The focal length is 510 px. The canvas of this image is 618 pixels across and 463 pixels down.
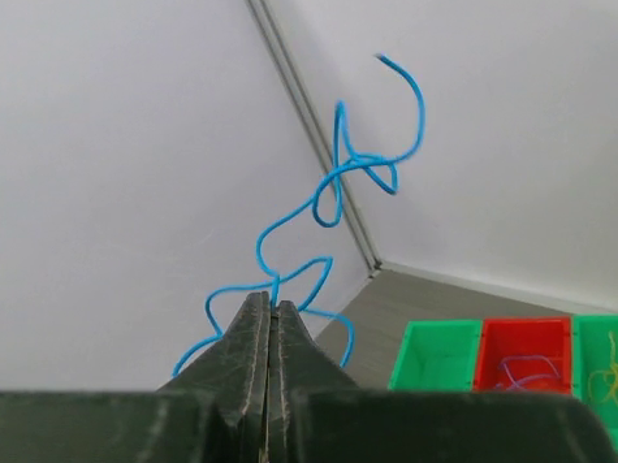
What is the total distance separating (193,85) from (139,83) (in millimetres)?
95

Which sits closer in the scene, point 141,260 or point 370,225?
point 141,260

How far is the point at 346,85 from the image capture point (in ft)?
3.030

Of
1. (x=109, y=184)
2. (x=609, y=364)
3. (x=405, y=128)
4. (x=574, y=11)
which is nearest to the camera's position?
(x=574, y=11)

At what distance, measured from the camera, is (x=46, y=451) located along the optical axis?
31 mm

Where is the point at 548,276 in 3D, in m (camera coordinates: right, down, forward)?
(0.402, 0.076, 0.876)

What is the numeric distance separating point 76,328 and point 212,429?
0.855 m

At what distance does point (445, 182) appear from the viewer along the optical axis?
90.4 cm

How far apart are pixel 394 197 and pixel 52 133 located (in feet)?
2.051

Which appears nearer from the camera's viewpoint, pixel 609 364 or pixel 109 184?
pixel 609 364

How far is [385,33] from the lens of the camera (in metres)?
0.794

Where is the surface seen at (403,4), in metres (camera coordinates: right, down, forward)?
(0.134, -0.324, 0.743)

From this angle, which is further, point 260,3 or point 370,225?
point 370,225

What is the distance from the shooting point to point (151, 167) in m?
0.846

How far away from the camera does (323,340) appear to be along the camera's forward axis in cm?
102.2

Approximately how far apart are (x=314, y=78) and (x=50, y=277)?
58.3 cm

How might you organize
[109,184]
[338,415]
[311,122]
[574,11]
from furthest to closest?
[311,122] → [109,184] → [574,11] → [338,415]

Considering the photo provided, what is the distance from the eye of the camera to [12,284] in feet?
2.397

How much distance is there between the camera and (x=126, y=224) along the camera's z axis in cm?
83.0

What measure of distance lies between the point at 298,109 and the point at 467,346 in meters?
0.541

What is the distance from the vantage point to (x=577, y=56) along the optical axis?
2.063 ft

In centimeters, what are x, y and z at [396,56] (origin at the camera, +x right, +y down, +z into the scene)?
(13.5, -27.3, 81.1)

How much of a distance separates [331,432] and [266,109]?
3.203 ft
